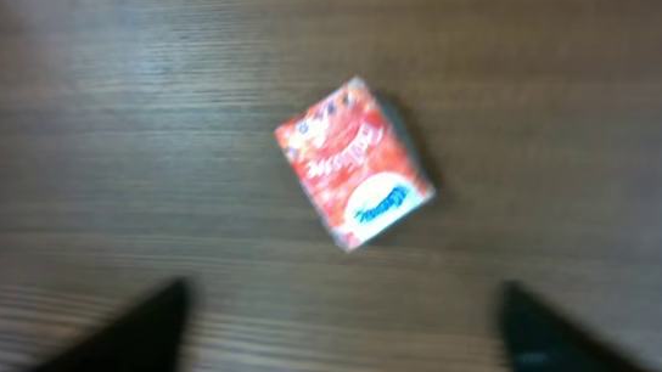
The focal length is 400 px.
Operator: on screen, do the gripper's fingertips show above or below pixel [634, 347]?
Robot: In the photo, the gripper's fingertips are above pixel [634, 347].
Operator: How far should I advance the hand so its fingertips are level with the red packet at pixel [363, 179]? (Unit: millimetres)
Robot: 102 millimetres from the fingertips.
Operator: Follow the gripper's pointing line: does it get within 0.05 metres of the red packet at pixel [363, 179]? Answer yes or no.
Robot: Yes.
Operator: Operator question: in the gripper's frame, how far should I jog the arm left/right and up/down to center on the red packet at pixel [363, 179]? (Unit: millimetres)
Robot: You'd move 9 millimetres to the right and 23 millimetres down.
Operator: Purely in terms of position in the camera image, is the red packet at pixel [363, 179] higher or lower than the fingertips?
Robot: The red packet at pixel [363, 179] is higher in the camera image.
